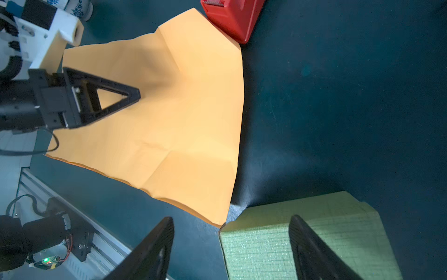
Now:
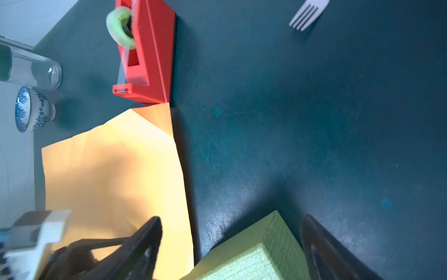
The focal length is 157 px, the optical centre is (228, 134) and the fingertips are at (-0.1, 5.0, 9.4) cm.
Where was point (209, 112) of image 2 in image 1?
[295, 67]
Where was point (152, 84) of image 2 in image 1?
[245, 9]
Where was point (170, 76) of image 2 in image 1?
[259, 12]
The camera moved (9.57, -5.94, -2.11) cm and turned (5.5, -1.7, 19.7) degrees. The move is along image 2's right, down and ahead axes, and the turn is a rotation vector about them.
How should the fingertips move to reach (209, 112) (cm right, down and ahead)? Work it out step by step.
In image 1: (295, 67)
Lens distortion: small
Corrected for the turn = (295, 67) rotated by (-5.5, 1.7, -19.7) degrees = (274, 65)
Disparity in x = 274 − 209 = 65 px
Pixels from centre = 274 − 228 = 46 px
Depth = (focal length × move right − pixels from centre × move ahead) ÷ disparity = (157 × 9.57 − 46 × (-2.11)) ÷ 65 = (1502.49 − (-97.06)) ÷ 65 = 1599.55 ÷ 65 = 24.6 cm
Right of the camera = (x − centre x) × depth ÷ focal length = (209 − 228) × 24.6 ÷ 157 = -3.0 cm
Down from the camera = (y − centre y) × depth ÷ focal length = (112 − 134) × 24.6 ÷ 157 = -3.4 cm
Offset = (right, down, depth) − fingertips = (-3.0, -3.4, 24.6) − (-0.1, 5.0, 9.4) = (-2.9, -8.4, 15.2) cm
Would the fingertips close on that exact spot? no
